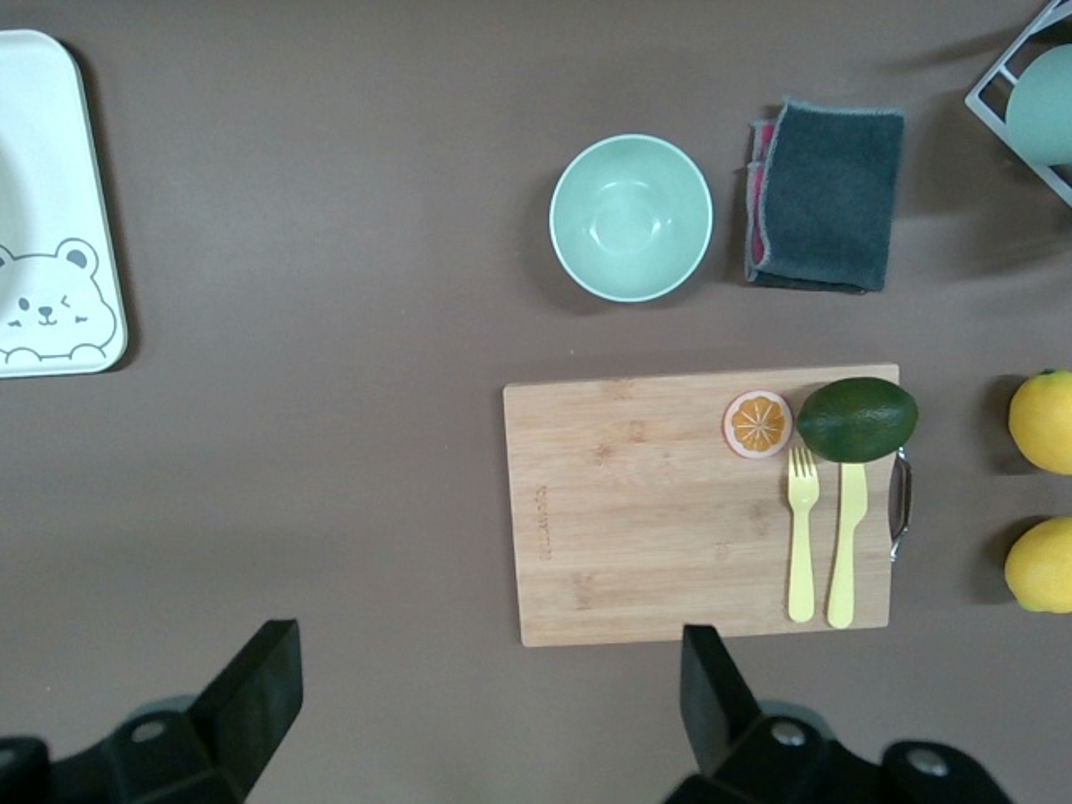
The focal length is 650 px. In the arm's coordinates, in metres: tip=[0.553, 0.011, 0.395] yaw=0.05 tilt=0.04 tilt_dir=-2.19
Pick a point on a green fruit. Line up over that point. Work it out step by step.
Green fruit: at (855, 419)
Spot straight below the gripper: (534, 407)
Gap right in the image ≈ 0.241 m
Gap up in the image ≈ -0.001 m
Image right, in the arm's axes = (cos(yaw), sin(yaw)) = (cos(0.05), sin(0.05)) = (0.999, 0.050)
Image up, in the arm's axes = (-sin(yaw), cos(yaw)) = (-0.050, 0.999)
Move = gap right · image right + gap up · image up = 0.241 · (0.999, 0.050) + (-0.001) · (-0.050, 0.999) = (0.241, 0.011) m
Goal = tip + move = (0.553, 0.011) + (0.241, 0.011) = (0.794, 0.022) m
Distance to move = √(0.241² + 0.011²) = 0.241 m
Lined up before the move (within 0.02 m)? 0.241 ≥ 0.02, so no
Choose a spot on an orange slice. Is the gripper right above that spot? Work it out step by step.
Orange slice: at (757, 422)
Spot straight below the gripper: (534, 407)
Gap right in the image ≈ 0.186 m
Gap up in the image ≈ -0.013 m
Image right, in the arm's axes = (cos(yaw), sin(yaw)) = (cos(0.05), sin(0.05)) = (0.999, 0.050)
Image up, in the arm's axes = (-sin(yaw), cos(yaw)) = (-0.050, 0.999)
Move = gap right · image right + gap up · image up = 0.186 · (0.999, 0.050) + (-0.013) · (-0.050, 0.999) = (0.186, -0.004) m
Goal = tip + move = (0.553, 0.011) + (0.186, -0.004) = (0.739, 0.007) m
Distance to move = √(0.186² + (-0.004)²) = 0.186 m
Lined up (within 0.02 m)? 0.186 ≥ 0.02, so no
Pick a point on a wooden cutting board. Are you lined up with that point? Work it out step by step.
Wooden cutting board: at (649, 531)
Spot straight below the gripper: (534, 407)
Gap right in the image ≈ 0.098 m
Gap up in the image ≈ -0.110 m
Image right, in the arm's axes = (cos(yaw), sin(yaw)) = (cos(0.05), sin(0.05)) = (0.999, 0.050)
Image up, in the arm's axes = (-sin(yaw), cos(yaw)) = (-0.050, 0.999)
Move = gap right · image right + gap up · image up = 0.098 · (0.999, 0.050) + (-0.110) · (-0.050, 0.999) = (0.103, -0.105) m
Goal = tip + move = (0.553, 0.011) + (0.103, -0.105) = (0.656, -0.094) m
Distance to move = √(0.103² + (-0.105)²) = 0.147 m
Lined up (within 0.02 m)? 0.147 ≥ 0.02, so no
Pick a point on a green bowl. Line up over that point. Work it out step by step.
Green bowl: at (630, 201)
Spot straight below the gripper: (534, 407)
Gap right in the image ≈ 0.078 m
Gap up in the image ≈ 0.166 m
Image right, in the arm's axes = (cos(yaw), sin(yaw)) = (cos(0.05), sin(0.05)) = (0.999, 0.050)
Image up, in the arm's axes = (-sin(yaw), cos(yaw)) = (-0.050, 0.999)
Move = gap right · image right + gap up · image up = 0.078 · (0.999, 0.050) + 0.166 · (-0.050, 0.999) = (0.070, 0.170) m
Goal = tip + move = (0.553, 0.011) + (0.070, 0.170) = (0.623, 0.181) m
Distance to move = √(0.070² + 0.170²) = 0.184 m
Lined up before the move (within 0.02 m)? 0.184 ≥ 0.02, so no
